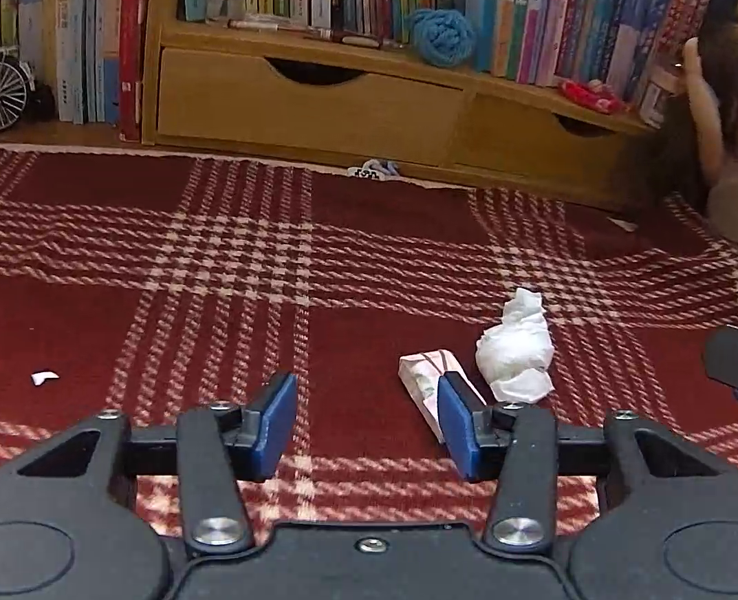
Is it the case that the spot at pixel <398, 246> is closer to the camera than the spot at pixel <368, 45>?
Yes.
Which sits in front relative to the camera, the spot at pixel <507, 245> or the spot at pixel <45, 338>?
spot at pixel <45, 338>
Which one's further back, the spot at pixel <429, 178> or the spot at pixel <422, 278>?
spot at pixel <429, 178>
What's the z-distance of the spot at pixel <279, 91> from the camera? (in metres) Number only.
0.358
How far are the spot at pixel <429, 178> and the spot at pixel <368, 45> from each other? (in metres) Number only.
0.120
